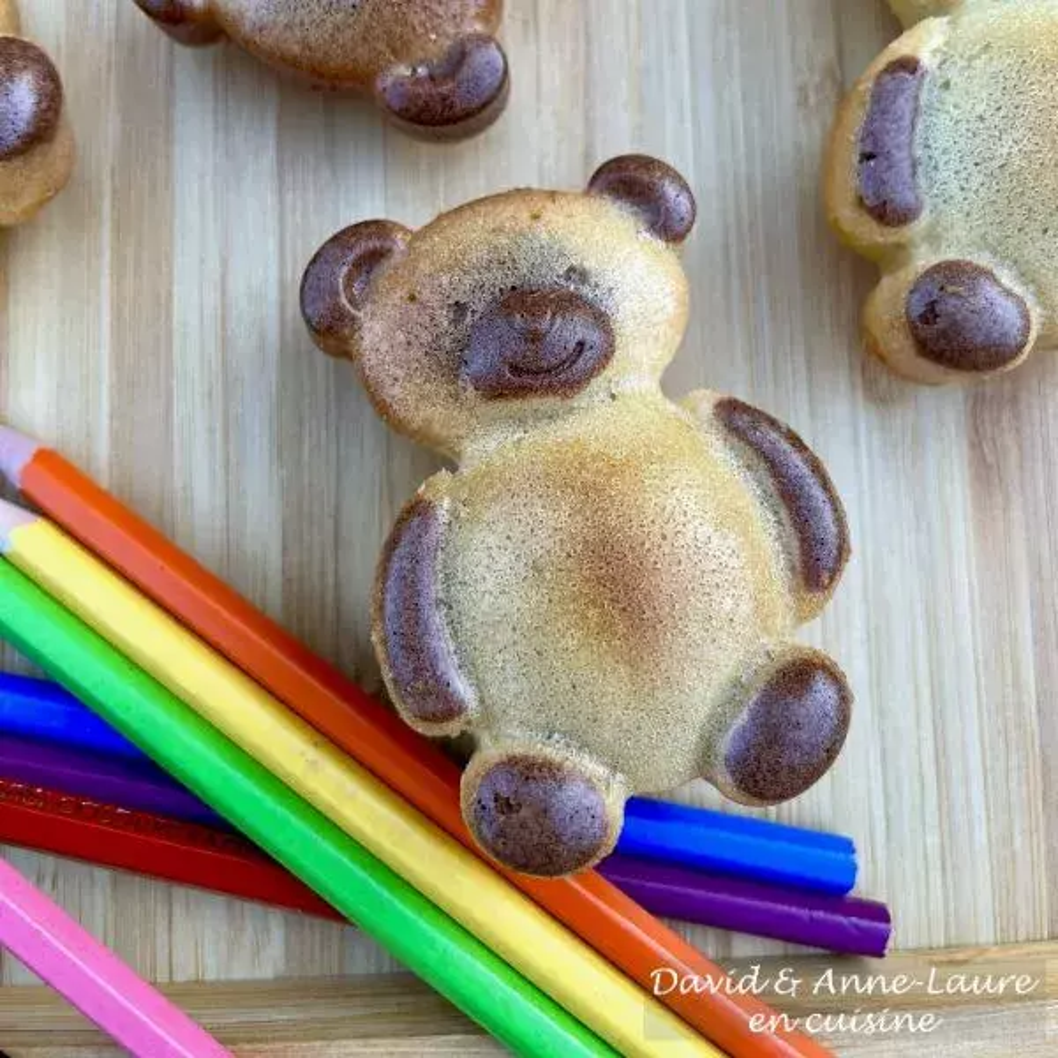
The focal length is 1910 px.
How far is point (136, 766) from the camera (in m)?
0.227
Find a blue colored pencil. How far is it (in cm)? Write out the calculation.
Pixel: (739, 847)
Opposite edges: (625, 824), (856, 870)
Span in pixels = sqrt((856 - 625)^2 + (870 - 824)^2) = 236 px
Physical span: about 2.8 cm
Distance from the camera = focal length * physical span / span in pixels = 1910 * 2.8 / 236 = 22.7 cm
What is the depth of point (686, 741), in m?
0.207
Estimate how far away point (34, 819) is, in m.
0.223
